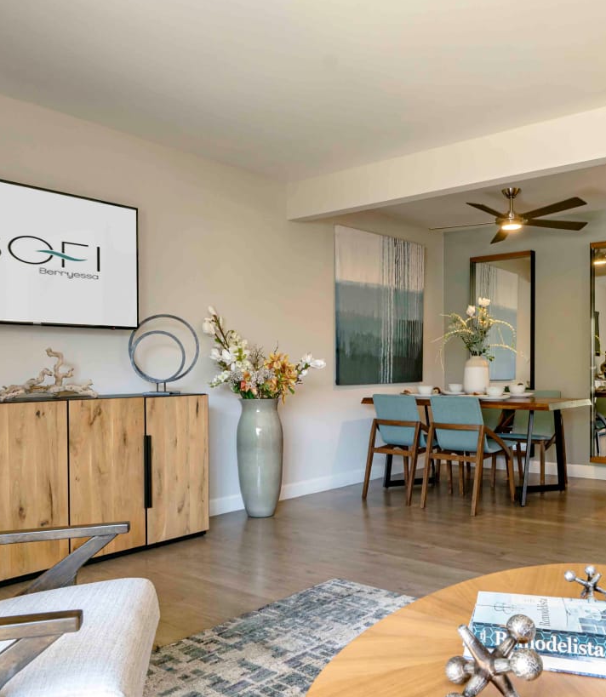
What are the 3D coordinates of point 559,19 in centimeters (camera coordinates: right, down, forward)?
(108, -139, 297)

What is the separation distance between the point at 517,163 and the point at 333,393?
2454mm

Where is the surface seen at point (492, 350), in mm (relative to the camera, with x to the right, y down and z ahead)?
(1968, 22, 7171)

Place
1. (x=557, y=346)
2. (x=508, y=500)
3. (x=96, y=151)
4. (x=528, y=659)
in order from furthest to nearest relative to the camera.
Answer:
(x=557, y=346), (x=508, y=500), (x=96, y=151), (x=528, y=659)

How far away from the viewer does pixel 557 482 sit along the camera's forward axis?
608cm

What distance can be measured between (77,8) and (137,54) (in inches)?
17.5

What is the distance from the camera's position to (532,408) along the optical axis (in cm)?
508

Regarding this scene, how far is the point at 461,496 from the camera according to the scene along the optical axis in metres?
5.48

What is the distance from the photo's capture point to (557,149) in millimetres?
4129

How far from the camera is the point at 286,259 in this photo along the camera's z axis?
5429 millimetres

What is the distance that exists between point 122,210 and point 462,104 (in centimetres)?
204

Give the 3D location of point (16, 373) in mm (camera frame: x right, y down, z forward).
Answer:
(-1565, 135, 3612)

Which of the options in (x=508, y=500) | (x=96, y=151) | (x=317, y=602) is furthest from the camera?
(x=508, y=500)

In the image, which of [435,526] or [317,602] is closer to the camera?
[317,602]

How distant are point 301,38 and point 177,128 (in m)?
1.33

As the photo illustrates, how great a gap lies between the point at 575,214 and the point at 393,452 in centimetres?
301

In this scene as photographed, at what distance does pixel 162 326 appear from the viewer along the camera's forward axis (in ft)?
14.4

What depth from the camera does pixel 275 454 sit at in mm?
4596

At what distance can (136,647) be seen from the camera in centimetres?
151

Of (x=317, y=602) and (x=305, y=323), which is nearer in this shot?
(x=317, y=602)

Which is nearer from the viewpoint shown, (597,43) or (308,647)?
(308,647)

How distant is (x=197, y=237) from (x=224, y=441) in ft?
4.76

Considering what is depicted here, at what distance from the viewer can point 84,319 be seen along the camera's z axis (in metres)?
3.83
